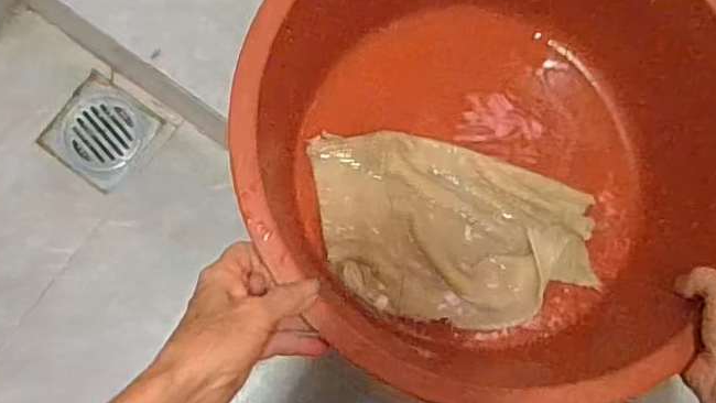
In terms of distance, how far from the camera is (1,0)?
69.4cm

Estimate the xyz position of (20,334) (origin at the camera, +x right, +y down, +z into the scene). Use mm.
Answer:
(-362, 142, 648)

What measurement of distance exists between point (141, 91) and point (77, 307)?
0.250 m

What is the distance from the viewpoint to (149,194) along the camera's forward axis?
0.676 meters

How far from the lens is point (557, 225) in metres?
0.559

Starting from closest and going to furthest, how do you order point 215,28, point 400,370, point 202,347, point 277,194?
1. point 202,347
2. point 400,370
3. point 277,194
4. point 215,28

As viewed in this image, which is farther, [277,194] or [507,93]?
[507,93]

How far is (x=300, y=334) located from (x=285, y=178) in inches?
6.25

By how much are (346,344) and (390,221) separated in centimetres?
14.8

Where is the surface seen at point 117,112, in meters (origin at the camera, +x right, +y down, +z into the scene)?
(-0.275, -0.100, 0.705)

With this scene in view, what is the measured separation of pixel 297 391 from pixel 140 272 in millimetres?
209

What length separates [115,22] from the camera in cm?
58.0

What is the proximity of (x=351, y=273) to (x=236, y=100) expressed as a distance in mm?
181

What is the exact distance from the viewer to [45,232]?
666 mm

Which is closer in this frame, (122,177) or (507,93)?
(507,93)

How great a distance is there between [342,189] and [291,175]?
0.148ft

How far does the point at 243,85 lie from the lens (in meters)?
0.441

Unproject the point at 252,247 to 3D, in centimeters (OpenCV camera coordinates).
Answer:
(-7.2, 3.1, 42.1)

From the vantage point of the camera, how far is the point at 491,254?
54.7 cm

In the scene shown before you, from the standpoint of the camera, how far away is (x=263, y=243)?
0.421 metres

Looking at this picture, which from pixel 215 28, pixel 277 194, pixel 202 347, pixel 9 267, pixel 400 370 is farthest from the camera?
pixel 9 267

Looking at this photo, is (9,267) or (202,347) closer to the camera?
(202,347)

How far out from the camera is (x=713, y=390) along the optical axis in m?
0.406
